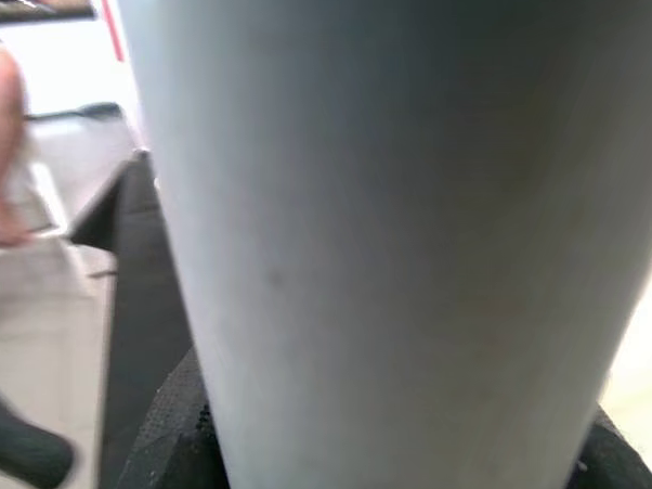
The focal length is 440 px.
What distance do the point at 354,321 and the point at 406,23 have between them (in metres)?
0.03

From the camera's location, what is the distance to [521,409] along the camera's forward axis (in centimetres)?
5.5

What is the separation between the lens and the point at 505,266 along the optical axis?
4.6 cm

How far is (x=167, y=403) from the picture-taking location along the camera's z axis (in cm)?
6.3

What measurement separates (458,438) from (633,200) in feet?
0.11

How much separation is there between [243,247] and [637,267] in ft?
0.15

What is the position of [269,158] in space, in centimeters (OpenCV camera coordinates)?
(-0.6, -0.8, 4.3)

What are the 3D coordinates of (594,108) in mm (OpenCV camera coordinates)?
(25, -13, 41)

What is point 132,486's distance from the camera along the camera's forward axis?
0.06 meters

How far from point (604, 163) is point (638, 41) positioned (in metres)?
0.01

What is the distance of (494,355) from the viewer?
0.165ft

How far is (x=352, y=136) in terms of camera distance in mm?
41

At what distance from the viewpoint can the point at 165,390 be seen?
0.07 metres

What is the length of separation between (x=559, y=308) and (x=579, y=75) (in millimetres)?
25

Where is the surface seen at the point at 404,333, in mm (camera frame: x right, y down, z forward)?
(9, 10, 49)

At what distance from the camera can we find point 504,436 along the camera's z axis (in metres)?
0.06

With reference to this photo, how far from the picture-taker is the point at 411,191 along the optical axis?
42 mm
